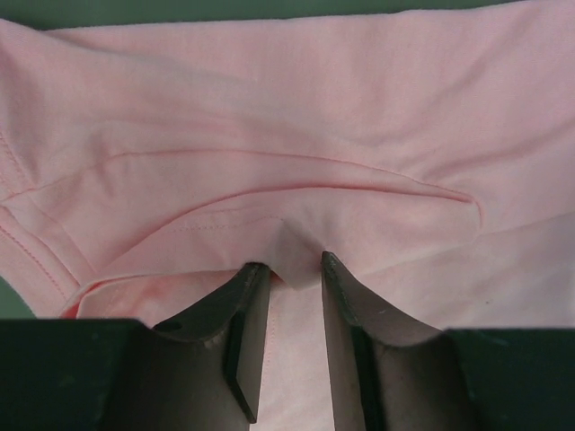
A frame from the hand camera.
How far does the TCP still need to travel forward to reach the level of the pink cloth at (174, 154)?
25 millimeters
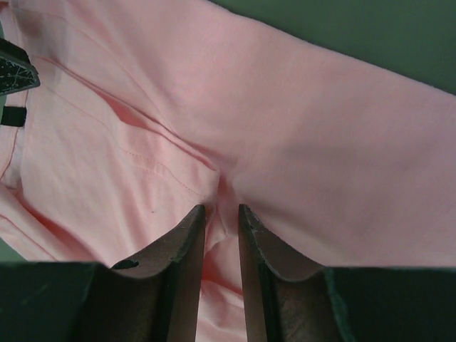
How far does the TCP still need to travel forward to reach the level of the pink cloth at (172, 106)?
52 millimeters
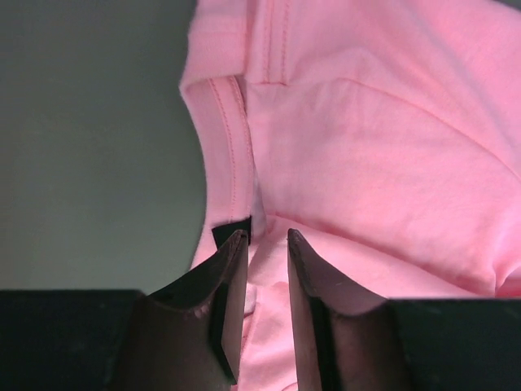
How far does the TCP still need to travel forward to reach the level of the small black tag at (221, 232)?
11 millimeters
